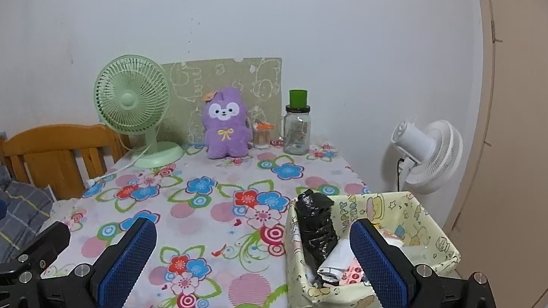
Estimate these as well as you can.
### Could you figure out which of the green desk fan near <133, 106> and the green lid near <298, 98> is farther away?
The green lid

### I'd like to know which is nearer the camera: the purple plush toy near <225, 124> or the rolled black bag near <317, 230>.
The rolled black bag

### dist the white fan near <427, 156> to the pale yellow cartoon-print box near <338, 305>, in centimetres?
72.6 cm

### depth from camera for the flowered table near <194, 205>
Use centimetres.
46.6 cm

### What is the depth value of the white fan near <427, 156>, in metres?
0.646 m

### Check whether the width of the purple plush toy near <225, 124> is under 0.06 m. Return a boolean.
False

